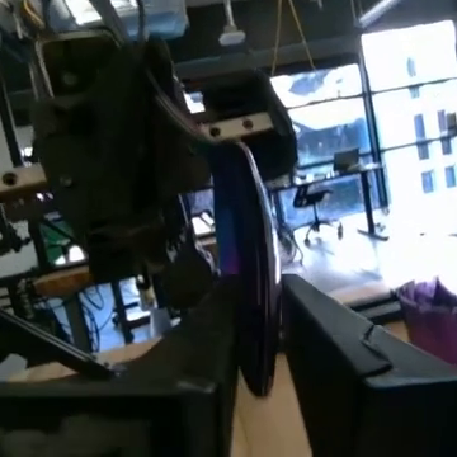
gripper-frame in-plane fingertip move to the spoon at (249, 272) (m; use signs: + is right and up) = [-0.006, +0.014]
